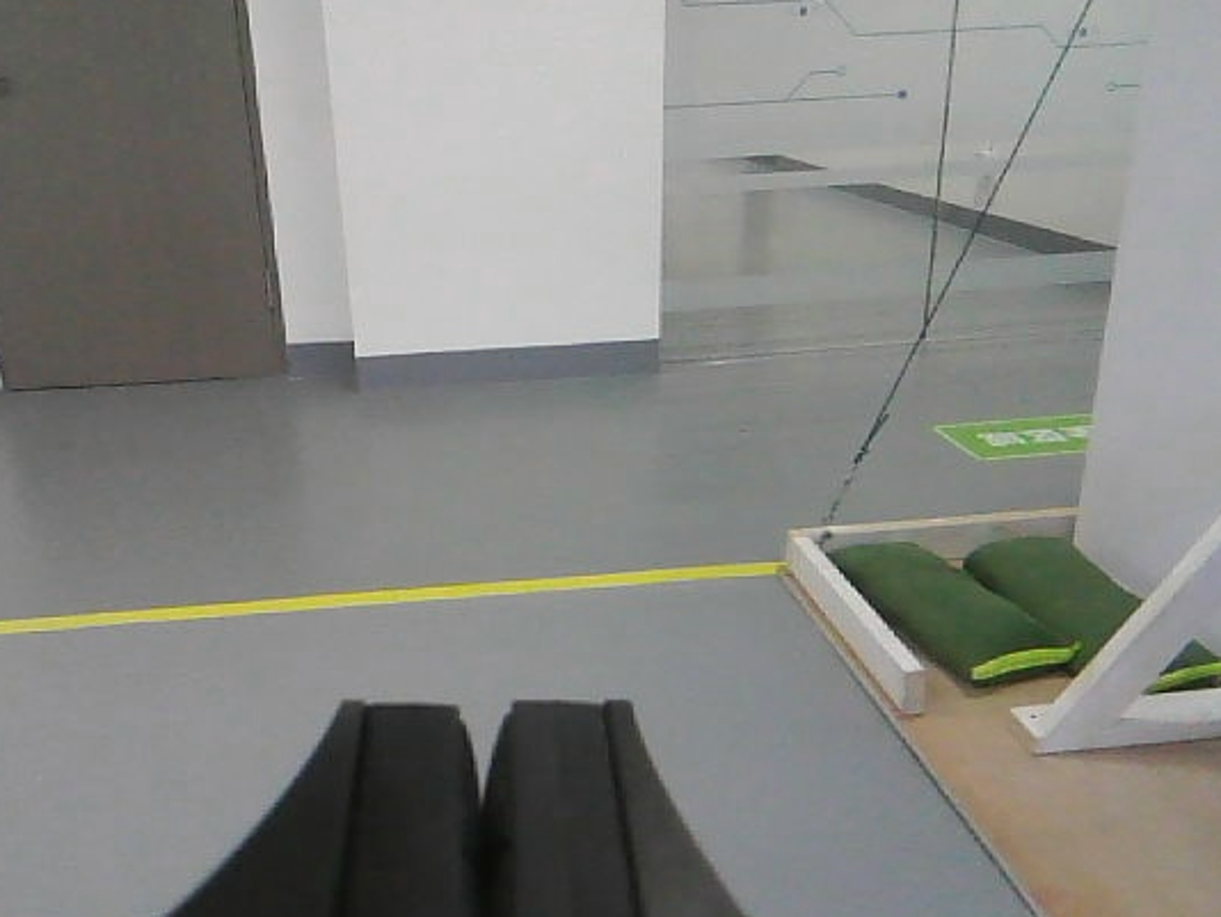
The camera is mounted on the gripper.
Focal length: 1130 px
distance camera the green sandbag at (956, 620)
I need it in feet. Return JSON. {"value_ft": 5.8}
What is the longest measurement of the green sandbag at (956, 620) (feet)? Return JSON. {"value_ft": 1.3}
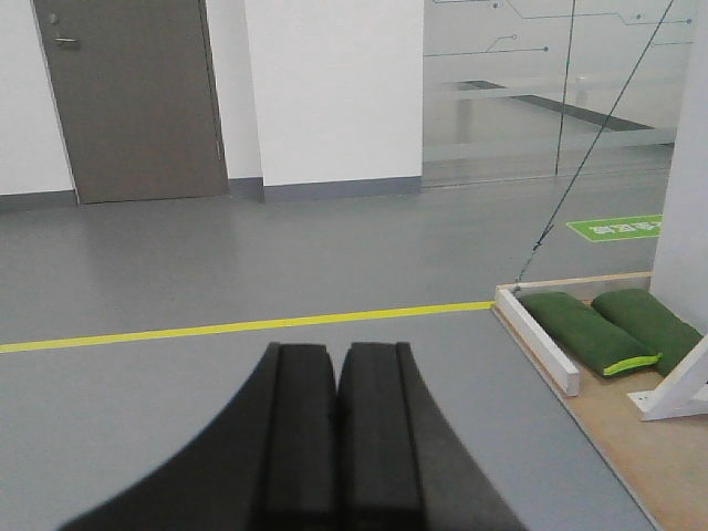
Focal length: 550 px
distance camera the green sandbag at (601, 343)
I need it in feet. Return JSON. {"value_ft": 5.1}
